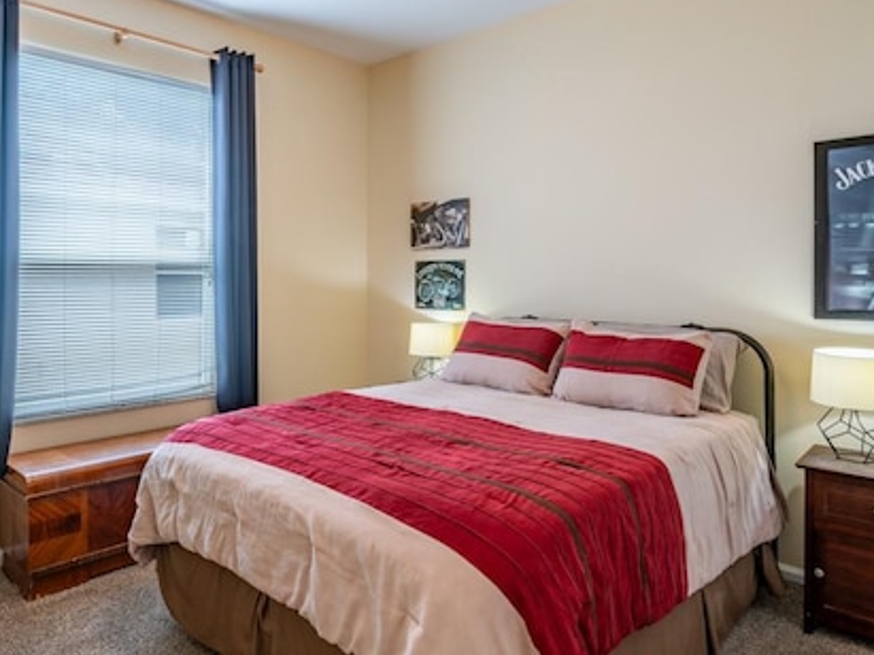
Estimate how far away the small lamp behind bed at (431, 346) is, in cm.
399.4
